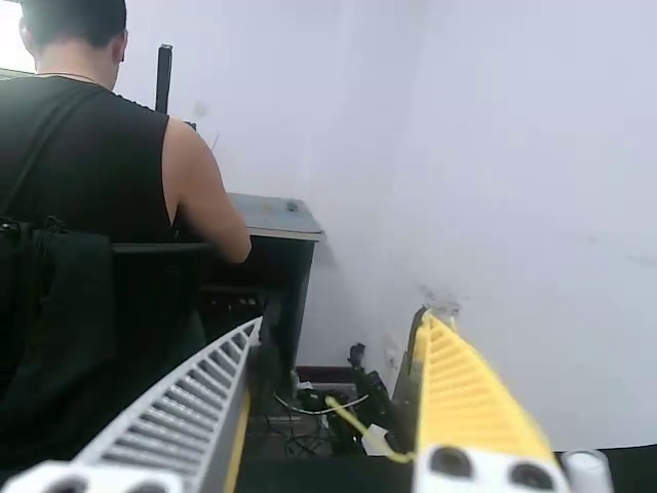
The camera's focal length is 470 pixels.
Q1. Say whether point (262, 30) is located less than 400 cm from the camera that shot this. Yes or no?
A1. yes

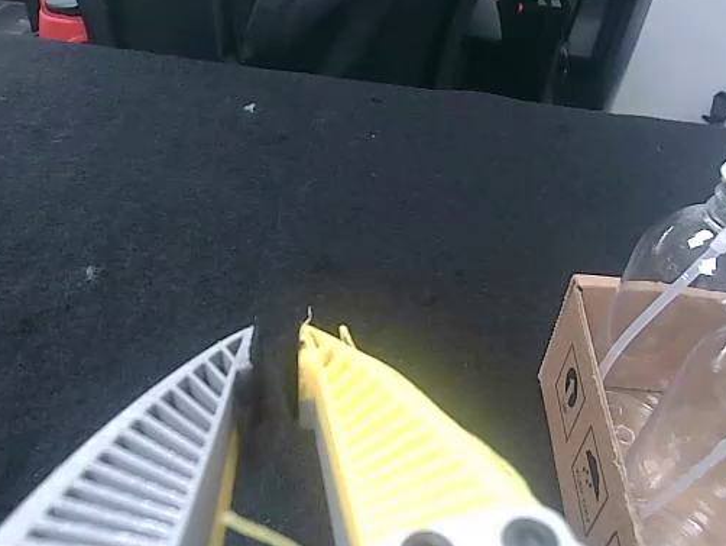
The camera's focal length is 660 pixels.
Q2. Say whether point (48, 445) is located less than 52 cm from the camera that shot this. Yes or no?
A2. yes

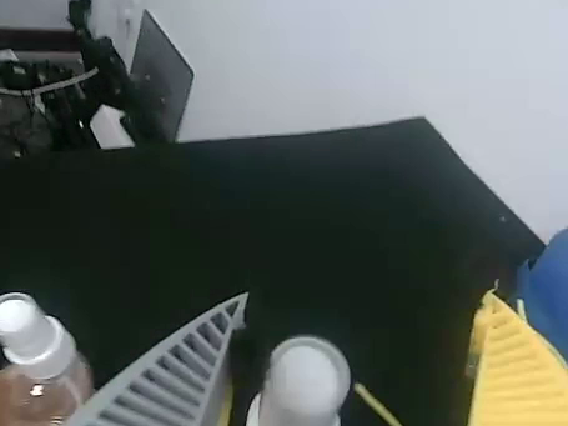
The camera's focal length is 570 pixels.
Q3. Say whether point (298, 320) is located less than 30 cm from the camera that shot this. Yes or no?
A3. no

